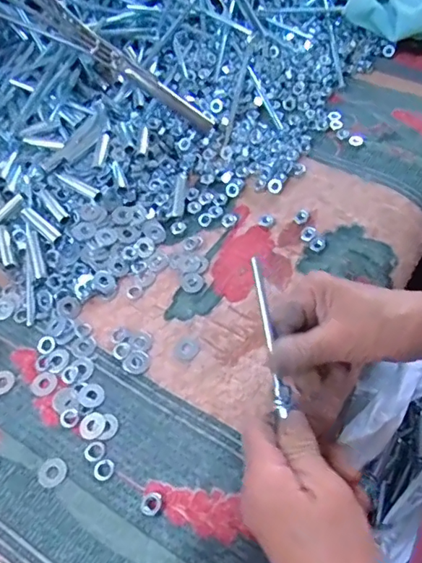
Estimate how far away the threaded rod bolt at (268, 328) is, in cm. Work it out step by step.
Opposite edges: (258, 259), (283, 419)
Physical span ≈ 10.6 cm
Span in the image = √((283 − 258)² + (419 − 259)²) = 162 px
Focal length ≈ 500 px
Distance = focal length × physical span / span in the image = 500 × 10.6 / 162 = 32.7 cm
